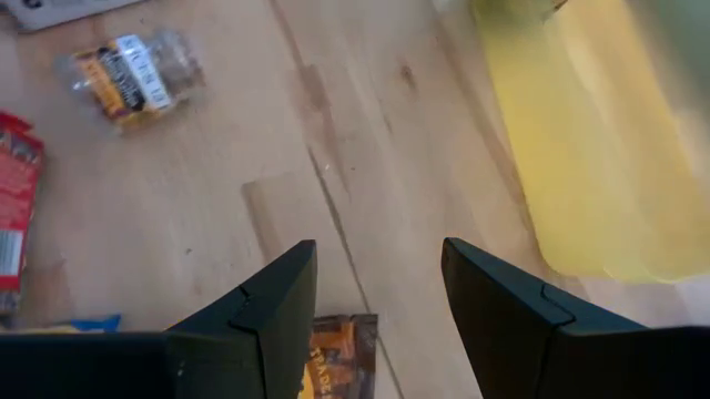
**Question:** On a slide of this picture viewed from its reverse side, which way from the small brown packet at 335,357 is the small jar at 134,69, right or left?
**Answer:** right

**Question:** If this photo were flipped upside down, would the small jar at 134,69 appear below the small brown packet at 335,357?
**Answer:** yes

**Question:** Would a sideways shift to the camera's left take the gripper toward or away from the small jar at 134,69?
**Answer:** toward

